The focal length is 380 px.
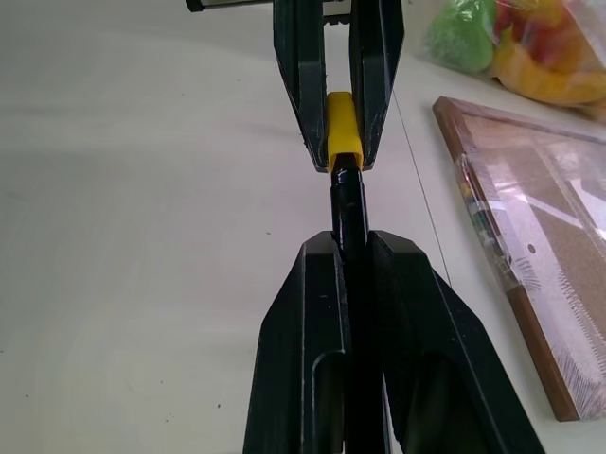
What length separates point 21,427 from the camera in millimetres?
158

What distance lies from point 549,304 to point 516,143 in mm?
194

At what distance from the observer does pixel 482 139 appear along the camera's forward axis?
1.246 ft

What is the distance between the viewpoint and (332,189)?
0.332ft

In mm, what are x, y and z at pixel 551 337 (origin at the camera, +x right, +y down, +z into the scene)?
(181, 79, 265)

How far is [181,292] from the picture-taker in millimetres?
211

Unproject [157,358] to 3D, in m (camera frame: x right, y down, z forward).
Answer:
(-0.072, 0.067, 0.189)

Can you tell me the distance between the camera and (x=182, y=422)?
6.98 inches

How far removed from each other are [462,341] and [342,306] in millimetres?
20

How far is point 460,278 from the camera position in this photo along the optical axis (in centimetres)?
28.2

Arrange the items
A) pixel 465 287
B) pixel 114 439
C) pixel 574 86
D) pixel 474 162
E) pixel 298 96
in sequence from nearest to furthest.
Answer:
pixel 298 96 → pixel 114 439 → pixel 465 287 → pixel 474 162 → pixel 574 86

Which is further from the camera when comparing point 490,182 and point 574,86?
point 574,86

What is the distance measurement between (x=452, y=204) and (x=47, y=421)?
31.1 centimetres

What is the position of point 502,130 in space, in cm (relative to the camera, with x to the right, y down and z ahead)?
(22.1, -10.4, 40.3)

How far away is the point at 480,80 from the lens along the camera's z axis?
1.555ft

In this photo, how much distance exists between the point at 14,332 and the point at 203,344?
88 mm

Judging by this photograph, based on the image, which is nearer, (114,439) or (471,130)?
(114,439)

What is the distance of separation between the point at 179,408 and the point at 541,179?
38.6cm

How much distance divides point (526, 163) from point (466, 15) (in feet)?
0.573

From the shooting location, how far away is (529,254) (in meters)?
0.305

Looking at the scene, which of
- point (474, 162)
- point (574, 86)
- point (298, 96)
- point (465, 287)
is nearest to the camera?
point (298, 96)

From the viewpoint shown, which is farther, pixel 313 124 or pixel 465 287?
pixel 465 287

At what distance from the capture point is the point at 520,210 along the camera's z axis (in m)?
0.334
